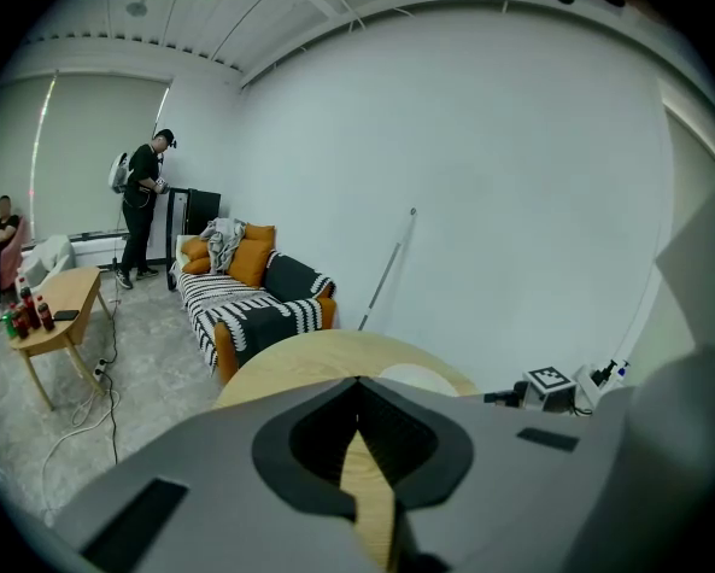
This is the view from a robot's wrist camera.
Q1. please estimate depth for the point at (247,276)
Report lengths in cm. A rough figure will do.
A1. The depth is 128 cm.

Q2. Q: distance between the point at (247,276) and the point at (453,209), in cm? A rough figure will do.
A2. It's about 141 cm.

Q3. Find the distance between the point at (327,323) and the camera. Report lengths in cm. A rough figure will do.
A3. Approximately 106 cm.

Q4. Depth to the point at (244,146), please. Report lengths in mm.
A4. Its depth is about 1642 mm.

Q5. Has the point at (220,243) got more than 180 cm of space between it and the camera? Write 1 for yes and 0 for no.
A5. 0

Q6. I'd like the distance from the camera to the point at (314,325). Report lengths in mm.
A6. Roughly 938 mm.

